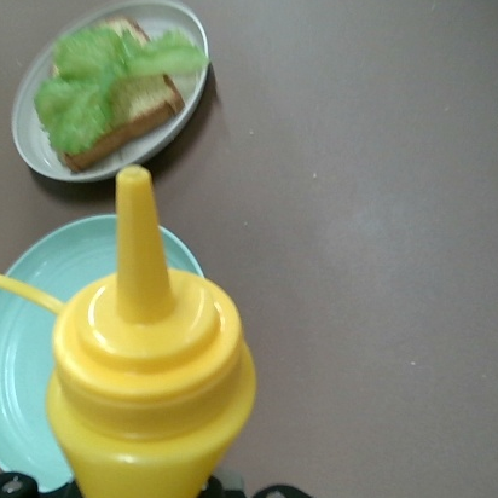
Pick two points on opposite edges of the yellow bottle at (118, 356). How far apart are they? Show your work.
Real size ≈ 4.2 cm
Edge pixels: (47, 406), (218, 288)
Size in pixels = √((218 - 47)² + (406 - 288)²) = 208 px
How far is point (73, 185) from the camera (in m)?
0.424
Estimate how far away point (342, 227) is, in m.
0.320
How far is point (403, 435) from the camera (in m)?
0.262
